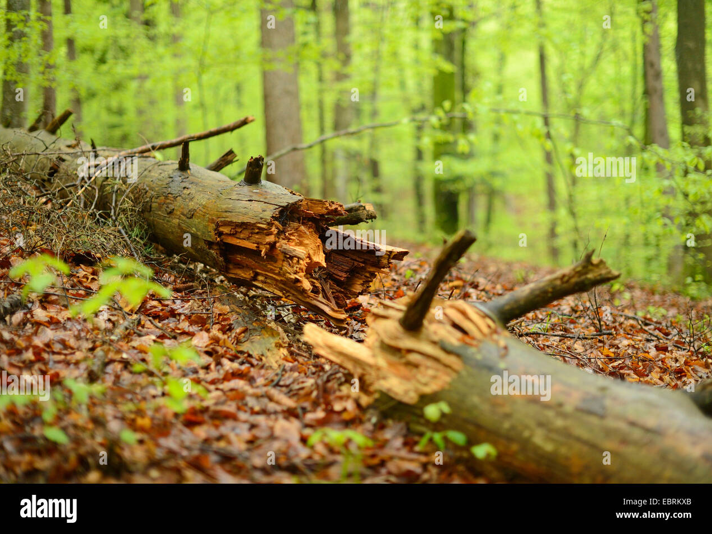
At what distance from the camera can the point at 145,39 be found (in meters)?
11.1

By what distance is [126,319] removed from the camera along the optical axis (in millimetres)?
3712

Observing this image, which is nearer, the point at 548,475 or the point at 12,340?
the point at 548,475

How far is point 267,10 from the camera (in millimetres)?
8944

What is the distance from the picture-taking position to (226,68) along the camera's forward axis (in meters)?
10.6

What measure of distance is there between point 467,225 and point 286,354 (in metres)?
13.3

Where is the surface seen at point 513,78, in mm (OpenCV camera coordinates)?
(7049, -8455, 19567)

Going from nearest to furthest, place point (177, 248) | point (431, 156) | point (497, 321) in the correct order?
point (497, 321)
point (177, 248)
point (431, 156)

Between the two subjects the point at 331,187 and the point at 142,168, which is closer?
the point at 142,168

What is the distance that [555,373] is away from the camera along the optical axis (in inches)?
104

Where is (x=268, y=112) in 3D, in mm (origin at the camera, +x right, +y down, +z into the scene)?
(-1834, -3256, 9163)

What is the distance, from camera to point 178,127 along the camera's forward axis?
46.5 ft

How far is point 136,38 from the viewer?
11043mm

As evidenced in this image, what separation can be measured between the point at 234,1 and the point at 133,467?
10.1 m

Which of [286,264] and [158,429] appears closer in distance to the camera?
[158,429]

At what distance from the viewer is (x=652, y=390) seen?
2.58 metres

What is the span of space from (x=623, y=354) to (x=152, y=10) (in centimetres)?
1249

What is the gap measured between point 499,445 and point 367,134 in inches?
534

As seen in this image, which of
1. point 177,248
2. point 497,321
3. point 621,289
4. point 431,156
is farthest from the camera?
point 431,156

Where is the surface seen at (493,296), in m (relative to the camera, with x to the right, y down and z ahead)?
(1.87, 0.40, 5.92)

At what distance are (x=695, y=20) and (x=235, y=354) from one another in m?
9.52

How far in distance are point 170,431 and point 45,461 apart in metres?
0.60

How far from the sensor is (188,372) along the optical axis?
3.31 metres
